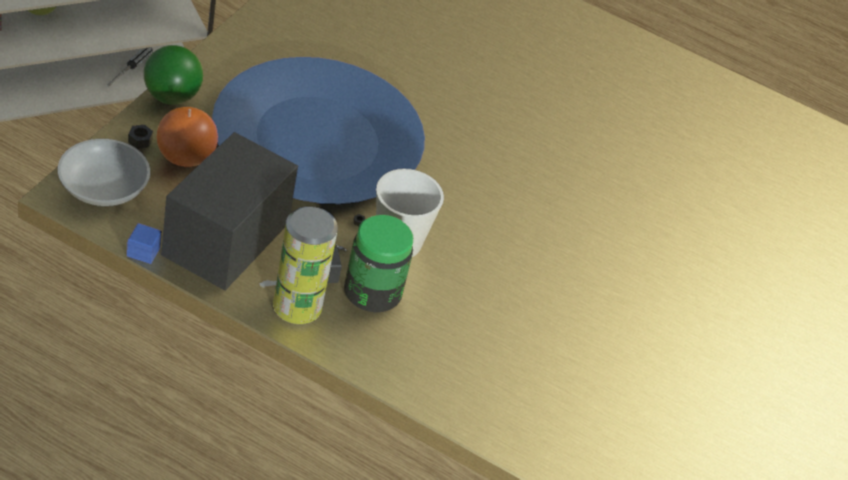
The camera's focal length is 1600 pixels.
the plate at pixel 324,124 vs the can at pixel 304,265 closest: can
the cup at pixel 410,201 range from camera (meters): 1.8
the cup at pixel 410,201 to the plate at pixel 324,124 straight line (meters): 0.2
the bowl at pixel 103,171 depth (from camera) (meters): 1.8
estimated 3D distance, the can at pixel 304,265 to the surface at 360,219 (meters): 0.2
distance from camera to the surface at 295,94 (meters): 2.0
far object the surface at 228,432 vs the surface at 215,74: surface at 228,432
